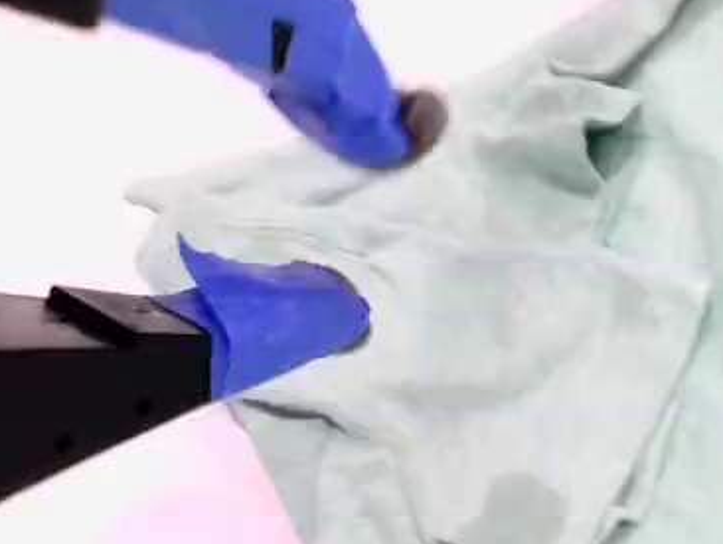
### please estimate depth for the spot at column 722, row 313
16.9 cm.

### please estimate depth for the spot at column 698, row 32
19.8 cm.

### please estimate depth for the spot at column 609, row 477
16.6 cm.

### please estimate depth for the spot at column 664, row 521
16.0 cm.

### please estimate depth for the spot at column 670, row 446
16.5 cm.

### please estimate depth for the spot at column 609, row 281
18.1 cm.

